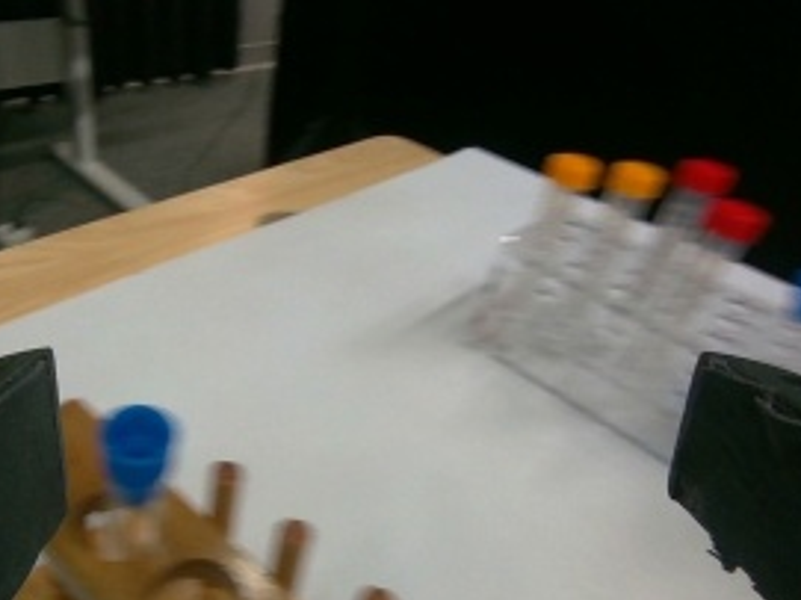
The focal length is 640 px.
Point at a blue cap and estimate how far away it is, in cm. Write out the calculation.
Location: (134, 430)
Edge pixels: (137, 406), (137, 503)
Apparent span = 503 - 406 = 97 px
True span ~ 2.2 cm
Distance from the camera = focal length * true span / apparent span = 640 * 2.2 / 97 = 14.5 cm
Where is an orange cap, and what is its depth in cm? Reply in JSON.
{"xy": [574, 169], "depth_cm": 30.9}
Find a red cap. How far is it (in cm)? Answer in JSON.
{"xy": [704, 175], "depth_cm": 31.2}
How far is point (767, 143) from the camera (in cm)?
83.9
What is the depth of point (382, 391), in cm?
34.4
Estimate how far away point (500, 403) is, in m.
0.35
